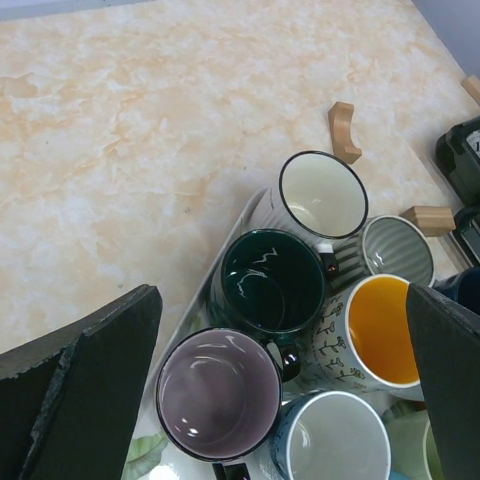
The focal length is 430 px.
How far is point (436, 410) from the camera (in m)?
0.121
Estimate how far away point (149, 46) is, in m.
0.498
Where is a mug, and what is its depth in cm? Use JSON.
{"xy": [373, 327], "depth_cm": 37.8}
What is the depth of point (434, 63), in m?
0.702
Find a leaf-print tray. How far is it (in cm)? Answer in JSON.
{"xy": [158, 454], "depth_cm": 34.6}
